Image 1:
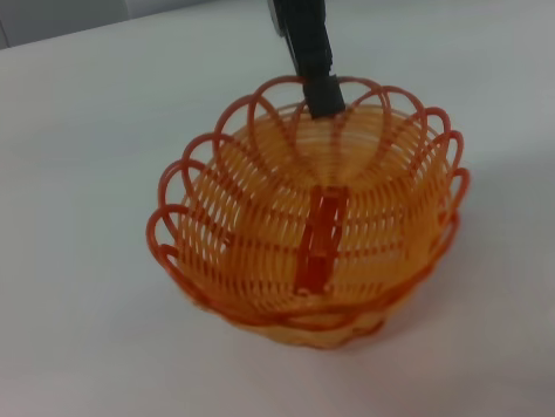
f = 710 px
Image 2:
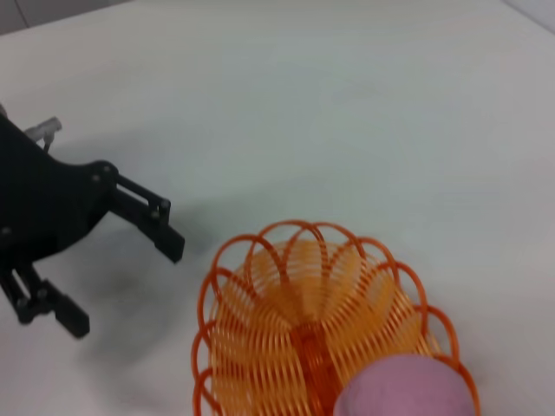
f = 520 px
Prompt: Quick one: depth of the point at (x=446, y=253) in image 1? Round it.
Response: 36 centimetres

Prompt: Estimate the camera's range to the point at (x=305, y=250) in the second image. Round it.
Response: 32 centimetres

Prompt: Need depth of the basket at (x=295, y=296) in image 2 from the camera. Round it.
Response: 32 centimetres

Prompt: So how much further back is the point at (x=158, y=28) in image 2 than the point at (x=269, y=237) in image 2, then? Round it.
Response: 26 centimetres

